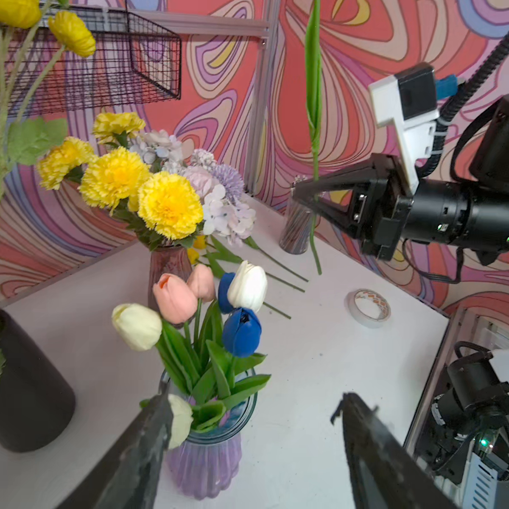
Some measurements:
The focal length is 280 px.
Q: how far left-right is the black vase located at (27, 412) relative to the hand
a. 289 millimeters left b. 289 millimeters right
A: a
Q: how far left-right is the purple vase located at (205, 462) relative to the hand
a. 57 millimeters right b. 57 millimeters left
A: b
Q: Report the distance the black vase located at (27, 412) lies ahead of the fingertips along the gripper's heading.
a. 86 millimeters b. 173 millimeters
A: b
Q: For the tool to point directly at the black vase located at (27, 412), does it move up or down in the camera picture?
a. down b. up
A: a
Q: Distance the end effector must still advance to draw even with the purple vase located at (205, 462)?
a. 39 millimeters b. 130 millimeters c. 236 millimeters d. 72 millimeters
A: b
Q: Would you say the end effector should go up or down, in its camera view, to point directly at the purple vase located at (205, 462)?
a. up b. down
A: b
